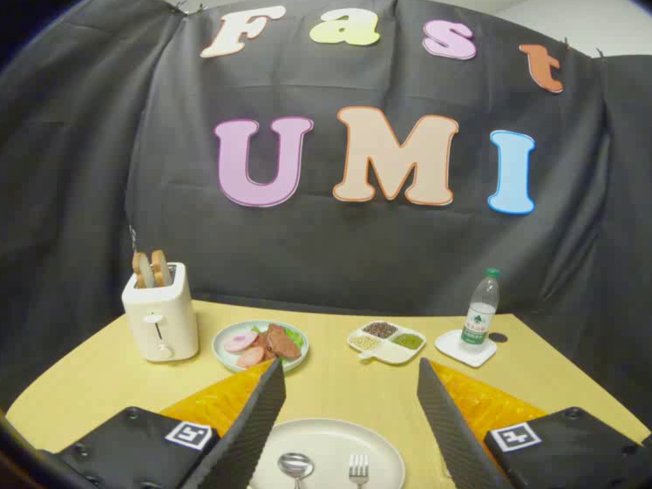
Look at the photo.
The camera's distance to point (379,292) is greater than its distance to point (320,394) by 0.42 metres.
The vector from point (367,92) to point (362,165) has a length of 0.27 metres.
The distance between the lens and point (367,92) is 0.75 metres.
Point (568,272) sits 0.77 metres from the camera.
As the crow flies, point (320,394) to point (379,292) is 0.47 metres.
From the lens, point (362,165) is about 0.79 metres away.
